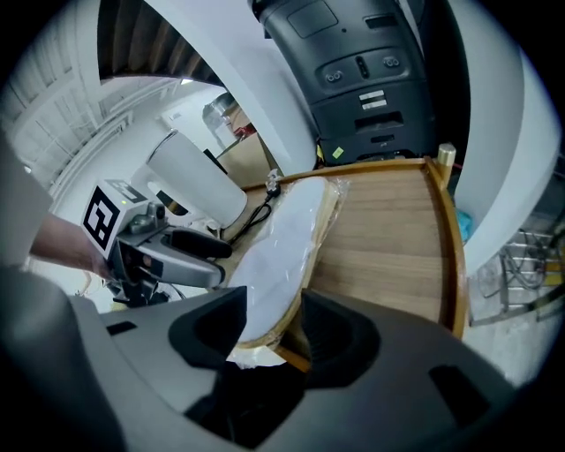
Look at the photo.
Input: Is it the surface at (257,116) or the surface at (252,237) that's farther from the camera?
Output: the surface at (257,116)
Input: Distance between the surface at (229,110) and the surface at (362,188) please
Output: approximately 52.1 inches
Input: I'd like the distance from the camera to the surface at (304,103).
Output: approximately 27.8 inches
Input: camera distance: the surface at (229,110) less than the surface at (337,202)? Return a boolean.
Output: false
Input: how far behind the surface at (181,282), depth-wise, is the surface at (362,188)?
Output: approximately 2.7 inches
Input: Calculate the distance from the surface at (257,116) to the surface at (181,282).
Output: approximately 26.2 inches
Input: How far apart are the surface at (304,103) and the surface at (337,202) in real space, point to point?
Output: approximately 37.2 inches
